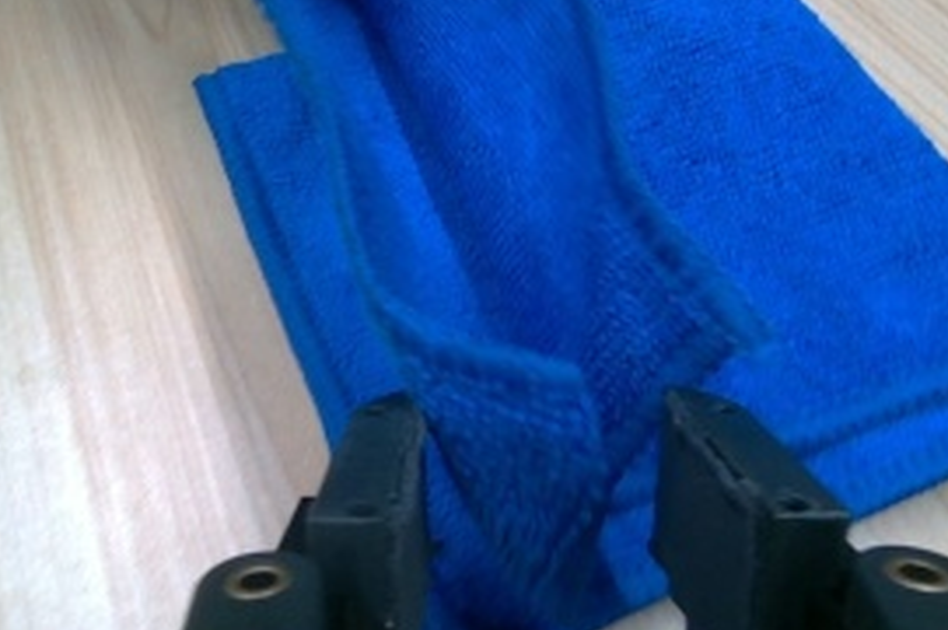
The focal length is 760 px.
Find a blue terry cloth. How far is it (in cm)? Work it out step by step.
Pixel: (676, 138)
Edge pixels: (301, 361), (886, 101)
Size in the image = sqrt((886 - 301)^2 + (361 - 101)^2) = 640 px
True size: about 13.6 cm
Distance from the camera = focal length * true size / size in the image = 760 * 13.6 / 640 = 16.1 cm
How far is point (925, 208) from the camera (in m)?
0.153
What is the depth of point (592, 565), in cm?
10.8
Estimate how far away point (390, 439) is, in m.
0.086
